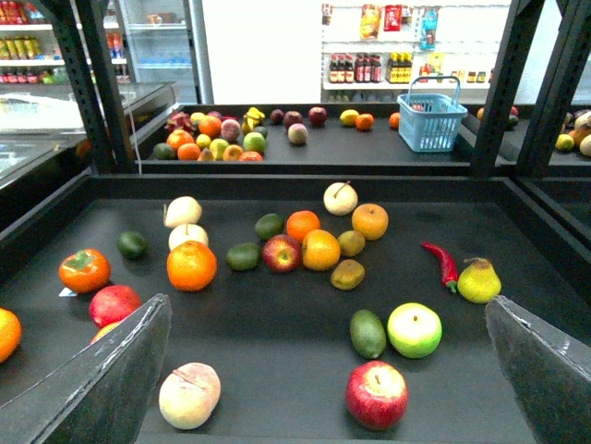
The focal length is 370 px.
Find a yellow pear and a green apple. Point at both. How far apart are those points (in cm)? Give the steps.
Yellow pear: at (479, 281), depth ≈ 68.0 cm
Green apple: at (415, 330), depth ≈ 57.1 cm
Offset in the image plane ≈ 16.7 cm
Depth offset = 68.0 - 57.1 = 10.9 cm
Straight-line distance = sqrt(offset in the image plane^2 + depth offset^2) = sqrt(16.7^2 + 10.9^2) = 19.9 cm
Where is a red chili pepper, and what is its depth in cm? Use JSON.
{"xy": [449, 270], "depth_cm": 75.6}
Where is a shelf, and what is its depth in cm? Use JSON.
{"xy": [277, 361], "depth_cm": 59.4}
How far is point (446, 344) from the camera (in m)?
0.614
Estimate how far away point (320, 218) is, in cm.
99.9
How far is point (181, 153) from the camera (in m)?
1.369
